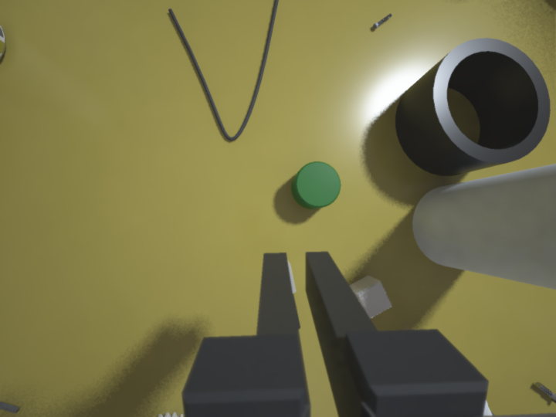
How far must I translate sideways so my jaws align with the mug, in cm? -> right 12.2
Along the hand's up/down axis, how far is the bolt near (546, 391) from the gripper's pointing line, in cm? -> down 15.0
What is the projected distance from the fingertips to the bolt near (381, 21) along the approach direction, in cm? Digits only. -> 14.5
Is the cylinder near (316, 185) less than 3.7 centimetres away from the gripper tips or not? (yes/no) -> No.
